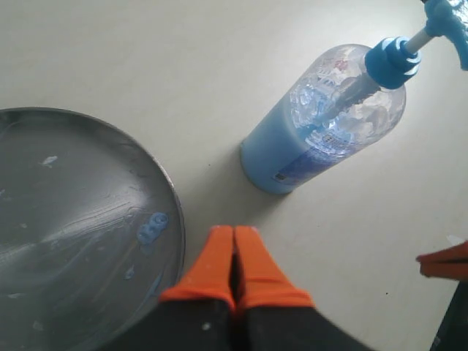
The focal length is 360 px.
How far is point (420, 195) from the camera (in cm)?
50.5
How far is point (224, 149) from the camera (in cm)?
42.5
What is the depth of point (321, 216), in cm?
43.6
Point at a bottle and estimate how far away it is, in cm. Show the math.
Pixel: (346, 102)
Opposite edges: (333, 47), (384, 134)
Span in pixels = sqrt((384 - 333)^2 + (134 - 47)^2) = 101 px
True span ≈ 8.5 cm
Distance = focal length * true span / span in pixels = 360 * 8.5 / 101 = 30.3 cm
